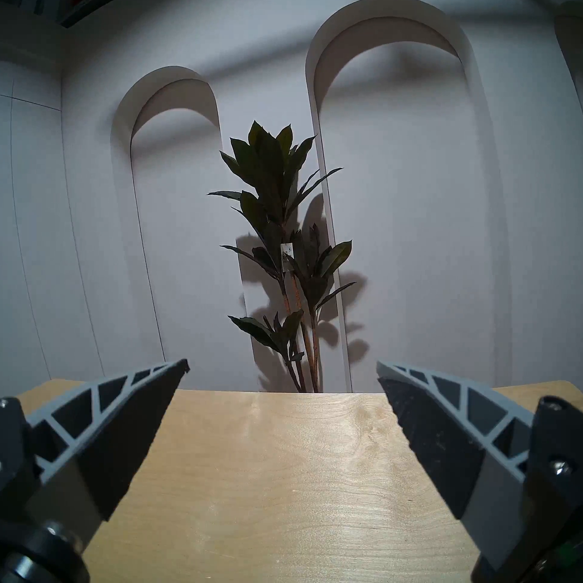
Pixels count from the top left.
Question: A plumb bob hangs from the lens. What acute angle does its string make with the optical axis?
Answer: 80 degrees

